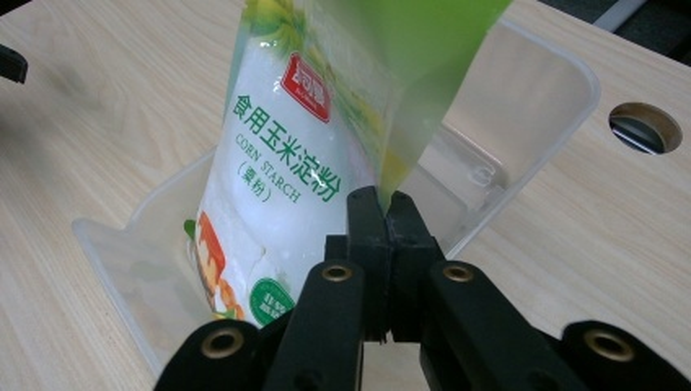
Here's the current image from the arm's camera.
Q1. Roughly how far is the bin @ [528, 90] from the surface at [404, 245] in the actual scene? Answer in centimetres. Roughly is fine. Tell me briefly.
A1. distance from the bin @ [528, 90] to the surface at [404, 245] is roughly 17 centimetres

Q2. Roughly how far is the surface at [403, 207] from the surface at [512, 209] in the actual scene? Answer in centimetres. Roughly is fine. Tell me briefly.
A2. distance from the surface at [403, 207] to the surface at [512, 209] is roughly 17 centimetres

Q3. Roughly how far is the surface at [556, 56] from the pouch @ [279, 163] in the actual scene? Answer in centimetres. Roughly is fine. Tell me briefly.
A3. distance from the surface at [556, 56] to the pouch @ [279, 163] is roughly 16 centimetres

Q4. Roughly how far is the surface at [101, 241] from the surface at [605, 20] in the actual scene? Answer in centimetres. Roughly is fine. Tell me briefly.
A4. distance from the surface at [101, 241] to the surface at [605, 20] is roughly 145 centimetres

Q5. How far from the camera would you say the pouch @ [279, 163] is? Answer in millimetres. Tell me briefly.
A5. Seen from the camera, the pouch @ [279, 163] lies at a depth of 138 millimetres.

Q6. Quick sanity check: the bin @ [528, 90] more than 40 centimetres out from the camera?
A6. No.

